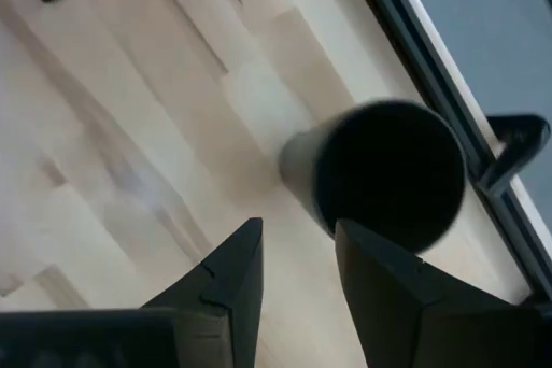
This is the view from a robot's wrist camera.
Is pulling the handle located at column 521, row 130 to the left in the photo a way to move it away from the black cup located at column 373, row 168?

No.

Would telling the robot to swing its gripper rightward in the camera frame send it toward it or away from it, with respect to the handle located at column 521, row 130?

Toward it.

